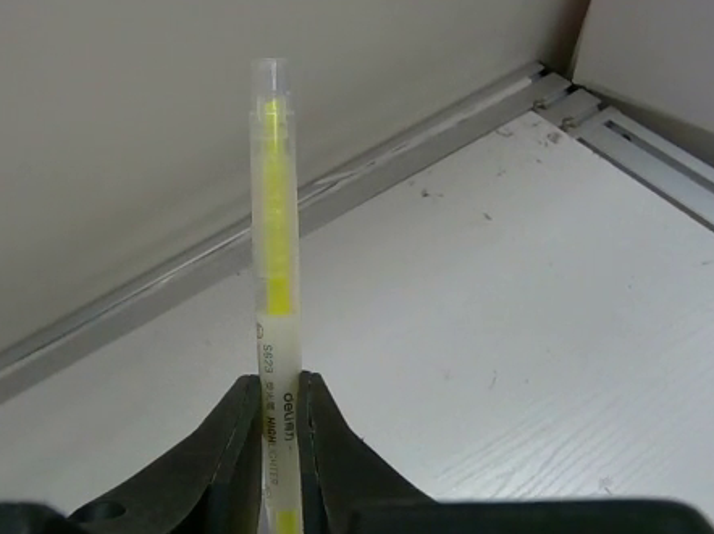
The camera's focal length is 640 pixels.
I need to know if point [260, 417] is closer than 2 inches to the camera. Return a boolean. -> False
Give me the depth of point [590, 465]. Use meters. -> 0.313 meters
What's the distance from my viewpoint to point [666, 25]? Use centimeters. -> 44.6 centimeters
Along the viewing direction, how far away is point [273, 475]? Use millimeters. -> 137 millimeters
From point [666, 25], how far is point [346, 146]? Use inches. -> 8.8 inches
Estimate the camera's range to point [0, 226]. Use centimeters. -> 33.9 centimeters
